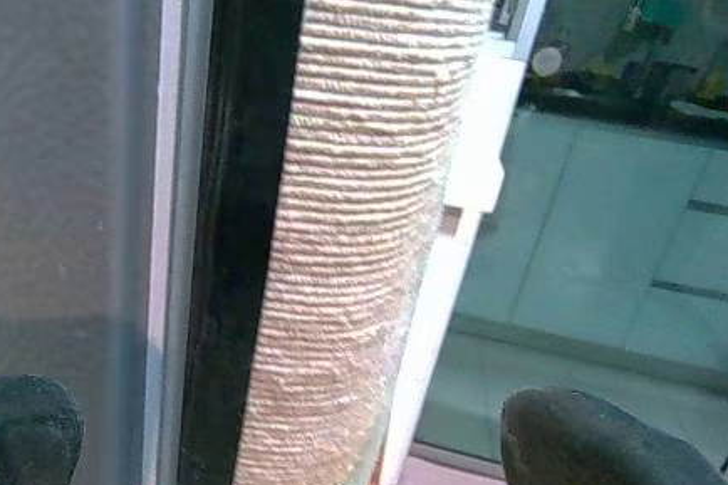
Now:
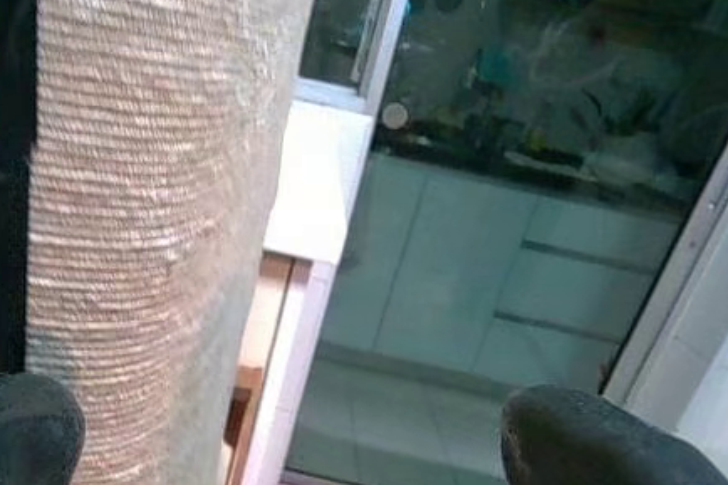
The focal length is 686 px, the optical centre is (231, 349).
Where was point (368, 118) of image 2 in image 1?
[518, 64]
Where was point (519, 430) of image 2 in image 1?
on the gripper
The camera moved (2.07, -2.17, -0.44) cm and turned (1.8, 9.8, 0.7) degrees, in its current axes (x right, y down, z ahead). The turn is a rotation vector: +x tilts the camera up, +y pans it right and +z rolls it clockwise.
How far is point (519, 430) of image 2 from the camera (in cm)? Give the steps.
In image 1: it moves with the camera, so can't triangulate
Estimated depth ~ 9.7 cm
